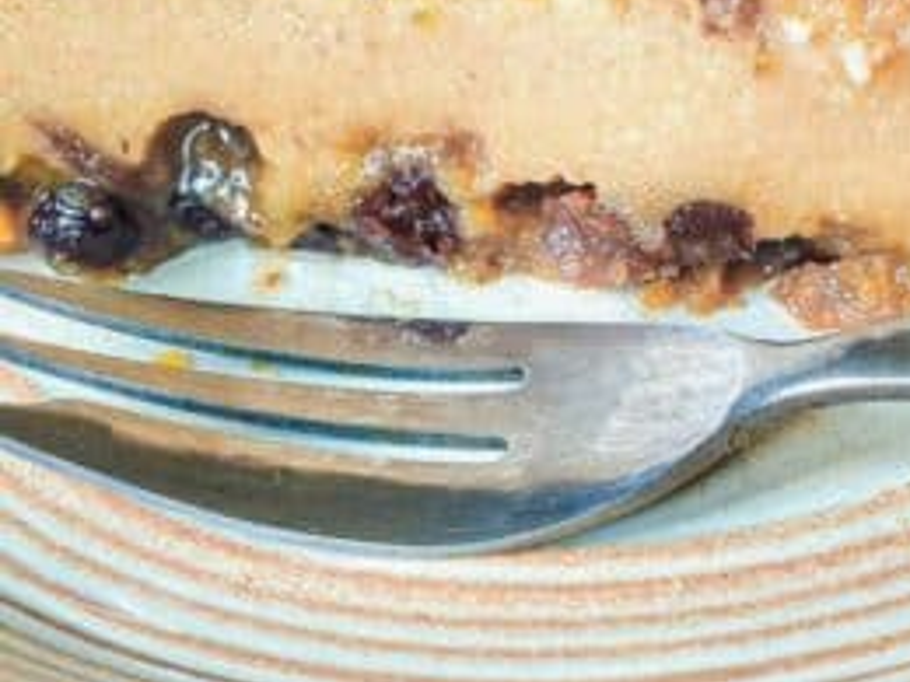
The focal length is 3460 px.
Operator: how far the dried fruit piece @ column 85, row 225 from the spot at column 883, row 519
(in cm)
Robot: 8.0
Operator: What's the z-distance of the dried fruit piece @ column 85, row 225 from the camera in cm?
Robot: 31.5
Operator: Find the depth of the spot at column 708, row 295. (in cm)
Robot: 31.4
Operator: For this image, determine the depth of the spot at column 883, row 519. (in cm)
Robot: 28.7
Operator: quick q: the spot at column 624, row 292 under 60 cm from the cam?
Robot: yes
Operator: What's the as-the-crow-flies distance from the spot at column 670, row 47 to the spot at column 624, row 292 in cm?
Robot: 2.5
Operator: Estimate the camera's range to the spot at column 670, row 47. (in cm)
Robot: 30.2
